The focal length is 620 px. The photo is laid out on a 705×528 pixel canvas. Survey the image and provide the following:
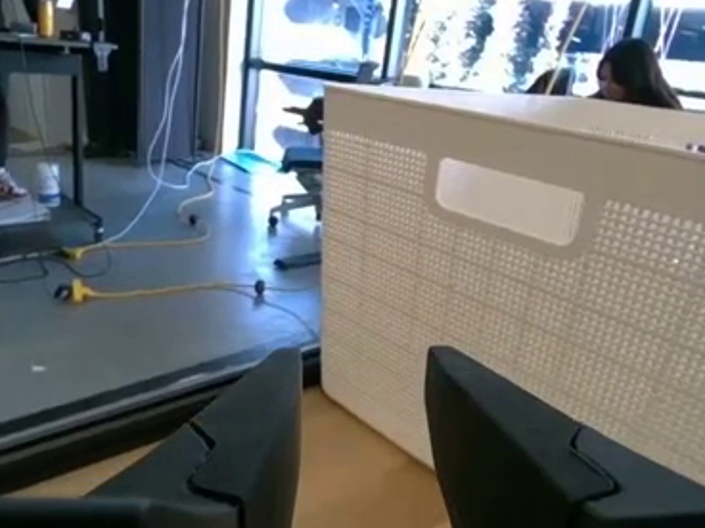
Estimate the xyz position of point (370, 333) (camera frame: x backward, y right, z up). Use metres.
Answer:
(-0.383, 0.010, -0.043)

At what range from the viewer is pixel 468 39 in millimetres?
3644

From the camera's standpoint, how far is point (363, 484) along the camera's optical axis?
0.358 meters

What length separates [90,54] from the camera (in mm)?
2740

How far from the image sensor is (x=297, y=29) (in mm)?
4570

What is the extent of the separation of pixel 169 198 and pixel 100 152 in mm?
1161

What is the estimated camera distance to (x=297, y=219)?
391.6cm

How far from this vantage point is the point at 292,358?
95mm

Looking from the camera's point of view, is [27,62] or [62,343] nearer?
[62,343]

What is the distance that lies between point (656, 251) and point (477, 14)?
12.001 ft

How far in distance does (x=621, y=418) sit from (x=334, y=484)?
15.9 cm

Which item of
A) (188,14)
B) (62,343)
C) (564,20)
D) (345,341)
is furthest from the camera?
(188,14)

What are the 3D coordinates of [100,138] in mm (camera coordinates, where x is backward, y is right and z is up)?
(-4633, -1952, 970)

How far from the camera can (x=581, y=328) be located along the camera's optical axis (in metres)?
0.284

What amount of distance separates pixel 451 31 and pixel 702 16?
1.297 m

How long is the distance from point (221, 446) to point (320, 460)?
322 mm

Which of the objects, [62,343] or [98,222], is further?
[98,222]

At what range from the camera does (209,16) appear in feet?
15.100

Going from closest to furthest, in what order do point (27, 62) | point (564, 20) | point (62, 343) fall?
1. point (62, 343)
2. point (27, 62)
3. point (564, 20)

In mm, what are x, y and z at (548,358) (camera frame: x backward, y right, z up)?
(-298, 91, -44)

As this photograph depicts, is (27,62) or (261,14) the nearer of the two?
(27,62)

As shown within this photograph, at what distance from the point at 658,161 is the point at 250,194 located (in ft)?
13.683

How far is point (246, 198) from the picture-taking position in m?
4.184
